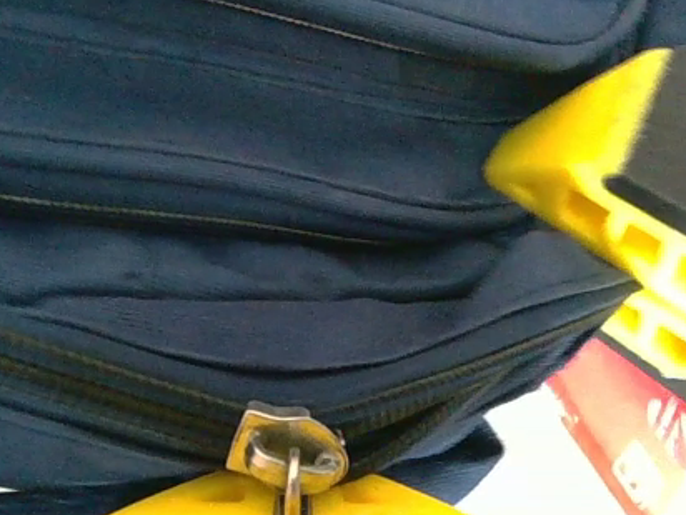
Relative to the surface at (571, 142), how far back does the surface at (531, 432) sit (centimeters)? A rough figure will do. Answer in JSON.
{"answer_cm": 14}
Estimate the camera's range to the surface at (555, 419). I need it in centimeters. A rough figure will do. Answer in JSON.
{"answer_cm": 28}
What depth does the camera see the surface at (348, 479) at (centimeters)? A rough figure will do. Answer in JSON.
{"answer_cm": 8}
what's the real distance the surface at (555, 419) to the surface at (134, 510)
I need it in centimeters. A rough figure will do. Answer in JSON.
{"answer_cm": 24}
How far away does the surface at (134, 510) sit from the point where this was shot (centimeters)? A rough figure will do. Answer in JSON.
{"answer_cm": 7}
